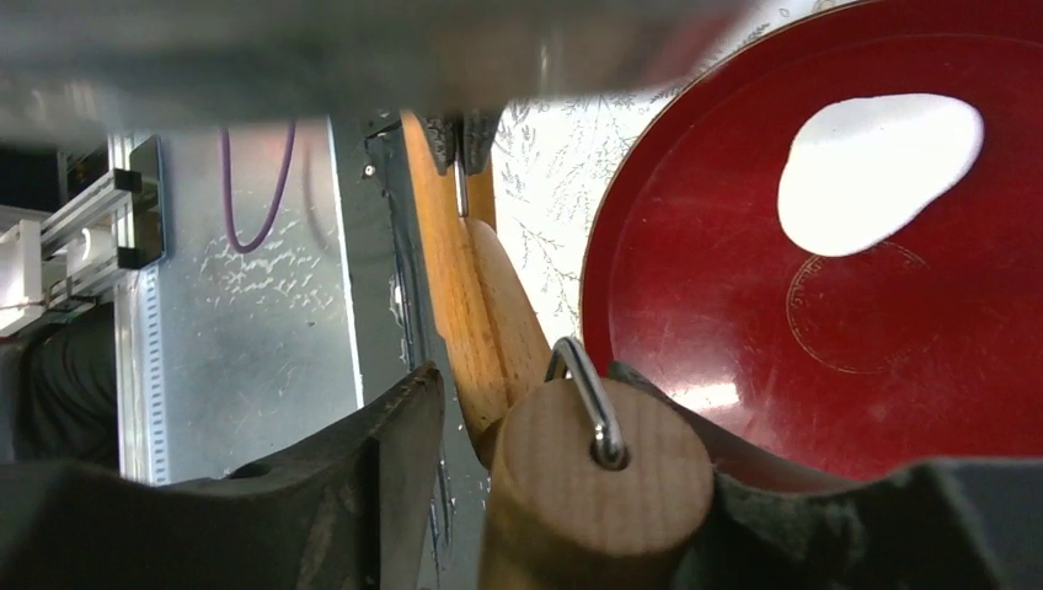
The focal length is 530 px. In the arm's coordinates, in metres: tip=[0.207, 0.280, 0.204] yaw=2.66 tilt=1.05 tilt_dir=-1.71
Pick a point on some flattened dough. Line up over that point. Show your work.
Flattened dough: pixel (878, 171)
Where the gripper would land: (696, 353)
Gap right in the picture ≈ 0.096 m
Gap up in the picture ≈ 0.092 m
Picture right, in the arm's axes = (cos(yaw), sin(yaw)) = (cos(2.66), sin(2.66)) = (-0.886, 0.463)
Picture up, in the arm's axes = (-sin(yaw), cos(yaw)) = (-0.463, -0.886)
Move = gap right * picture right + gap up * picture up = 0.096 * (-0.886, 0.463) + 0.092 * (-0.463, -0.886) = (-0.128, -0.037) m
Target = tip + move = (0.207, 0.280) + (-0.128, -0.037) = (0.079, 0.243) m
Length of the move = sqrt((-0.128)^2 + (-0.037)^2) = 0.133 m
Already lined up (within 0.02 m)? 0.133 >= 0.02, so no
